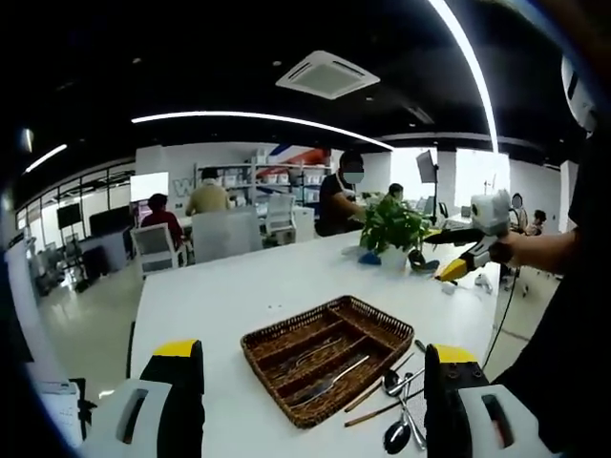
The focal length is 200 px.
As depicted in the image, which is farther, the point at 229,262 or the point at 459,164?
the point at 459,164

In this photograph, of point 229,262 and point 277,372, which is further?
point 229,262

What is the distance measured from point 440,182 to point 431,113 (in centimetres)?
183.2

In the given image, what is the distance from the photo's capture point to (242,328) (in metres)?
0.500

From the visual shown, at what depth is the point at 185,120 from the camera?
312.0 cm

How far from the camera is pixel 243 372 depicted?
1.159 ft

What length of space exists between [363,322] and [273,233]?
100.84 inches

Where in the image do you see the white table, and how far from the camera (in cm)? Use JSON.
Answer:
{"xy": [248, 285], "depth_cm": 73.8}

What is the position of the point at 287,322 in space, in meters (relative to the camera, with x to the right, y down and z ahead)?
(-0.073, 0.197, 0.492)

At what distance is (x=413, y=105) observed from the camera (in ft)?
9.104

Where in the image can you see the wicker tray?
(330,354)

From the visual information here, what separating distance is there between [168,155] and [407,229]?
17.866ft

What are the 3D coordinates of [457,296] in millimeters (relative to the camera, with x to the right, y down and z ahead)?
(544, 194, 619)

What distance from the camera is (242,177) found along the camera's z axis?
495.2 centimetres

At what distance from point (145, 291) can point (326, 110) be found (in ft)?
14.095

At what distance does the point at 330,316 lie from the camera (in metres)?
0.536

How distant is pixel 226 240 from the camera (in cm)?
119.4

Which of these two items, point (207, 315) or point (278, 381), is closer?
point (278, 381)

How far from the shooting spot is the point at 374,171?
18.987 feet
